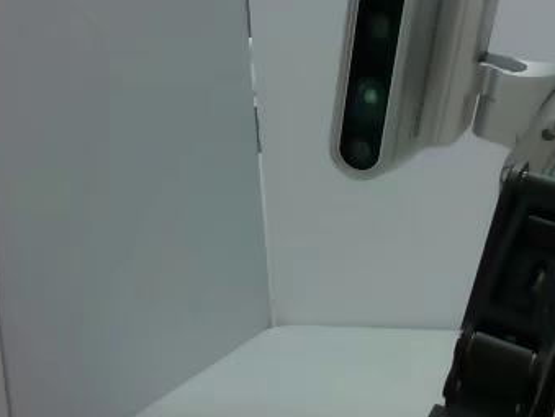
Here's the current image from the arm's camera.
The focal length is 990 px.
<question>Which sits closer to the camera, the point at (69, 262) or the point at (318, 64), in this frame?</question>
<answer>The point at (69, 262) is nearer.</answer>
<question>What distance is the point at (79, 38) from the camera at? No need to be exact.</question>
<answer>Close to 702mm.</answer>
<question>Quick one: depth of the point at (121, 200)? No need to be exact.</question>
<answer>Depth: 749mm.</answer>
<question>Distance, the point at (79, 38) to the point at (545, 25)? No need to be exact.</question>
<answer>They're about 396mm apart.</answer>
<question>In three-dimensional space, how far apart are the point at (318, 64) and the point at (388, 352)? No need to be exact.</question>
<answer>Approximately 275mm.</answer>
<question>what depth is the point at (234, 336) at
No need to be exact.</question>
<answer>926mm or so.</answer>
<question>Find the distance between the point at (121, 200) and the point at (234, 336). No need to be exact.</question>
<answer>About 231mm.</answer>
